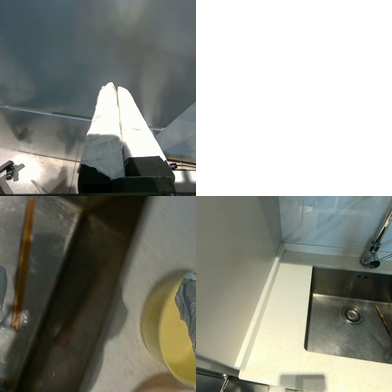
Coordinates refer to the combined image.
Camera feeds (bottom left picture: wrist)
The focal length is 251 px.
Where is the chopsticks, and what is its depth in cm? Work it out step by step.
Pixel: (24, 259)
Opposite edges: (14, 329), (32, 197)
Size in the image = sqrt((32 - 14)^2 + (329 - 197)^2) = 133 px
Physical size: about 24.7 cm
Distance = focal length * physical size / size in the image = 251 * 24.7 / 133 = 46.6 cm
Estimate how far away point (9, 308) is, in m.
0.45
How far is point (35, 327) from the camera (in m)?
0.46
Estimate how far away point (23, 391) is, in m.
0.42
